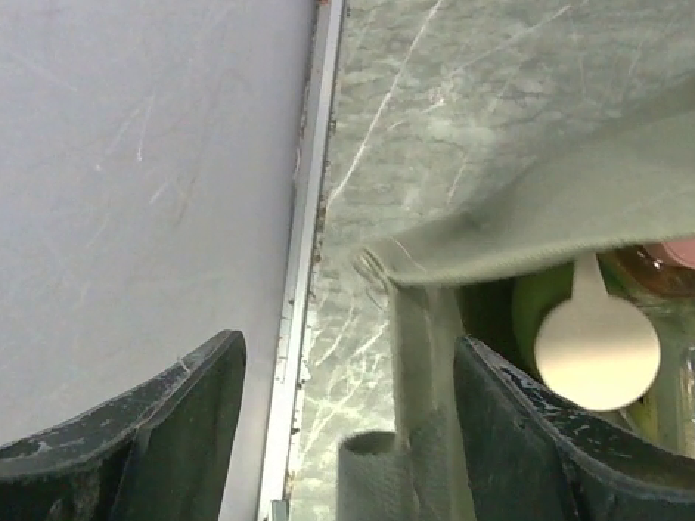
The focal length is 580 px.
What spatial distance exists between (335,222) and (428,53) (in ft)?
0.470

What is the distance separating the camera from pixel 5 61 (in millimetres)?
200

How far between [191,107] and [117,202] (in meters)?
0.079

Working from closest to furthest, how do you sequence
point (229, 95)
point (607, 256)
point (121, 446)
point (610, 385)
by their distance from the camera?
point (121, 446) → point (610, 385) → point (607, 256) → point (229, 95)

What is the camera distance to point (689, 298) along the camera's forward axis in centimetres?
25.1

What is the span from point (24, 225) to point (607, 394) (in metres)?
0.237

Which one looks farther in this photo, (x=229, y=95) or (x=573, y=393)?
(x=229, y=95)

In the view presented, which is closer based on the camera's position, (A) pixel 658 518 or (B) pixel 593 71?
(A) pixel 658 518

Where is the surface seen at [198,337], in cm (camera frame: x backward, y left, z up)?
(-36.0, 9.3, -4.8)

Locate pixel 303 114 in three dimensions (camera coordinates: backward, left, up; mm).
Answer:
(-473, 36, 119)

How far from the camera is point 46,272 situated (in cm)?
23.1

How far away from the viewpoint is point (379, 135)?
44.0cm

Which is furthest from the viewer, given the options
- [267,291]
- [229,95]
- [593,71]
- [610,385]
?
[267,291]

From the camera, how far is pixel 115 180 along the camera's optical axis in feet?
0.870

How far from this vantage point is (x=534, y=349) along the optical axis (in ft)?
0.790

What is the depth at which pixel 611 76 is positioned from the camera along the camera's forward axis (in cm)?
39.7

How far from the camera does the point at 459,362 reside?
0.449ft

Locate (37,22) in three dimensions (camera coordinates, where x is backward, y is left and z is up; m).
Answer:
(-0.211, 0.113, 0.087)

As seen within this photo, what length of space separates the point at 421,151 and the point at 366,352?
0.518ft

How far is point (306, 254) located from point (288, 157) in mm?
79

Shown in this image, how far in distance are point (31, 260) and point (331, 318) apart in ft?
0.849

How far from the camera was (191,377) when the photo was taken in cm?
10.9
